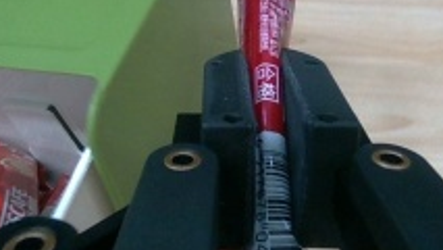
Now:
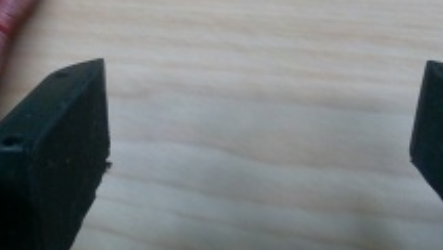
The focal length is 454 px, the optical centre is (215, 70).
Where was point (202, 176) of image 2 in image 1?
out of view
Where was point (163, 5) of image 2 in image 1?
hidden
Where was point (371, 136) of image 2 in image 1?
out of view
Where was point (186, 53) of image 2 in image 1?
out of view
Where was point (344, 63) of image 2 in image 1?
out of view
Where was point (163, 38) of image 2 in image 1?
hidden
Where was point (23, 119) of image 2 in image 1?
on the gripper
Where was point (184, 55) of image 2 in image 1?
out of view
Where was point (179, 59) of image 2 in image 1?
out of view
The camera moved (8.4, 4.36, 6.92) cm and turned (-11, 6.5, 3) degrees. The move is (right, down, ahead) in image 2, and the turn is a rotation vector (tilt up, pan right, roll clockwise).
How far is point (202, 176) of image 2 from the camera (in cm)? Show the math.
Match in image 1: out of view, so can't triangulate
Depth ≈ 12.7 cm
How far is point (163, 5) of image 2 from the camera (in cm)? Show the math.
Match in image 1: hidden, so can't triangulate
Depth ≈ 16.5 cm
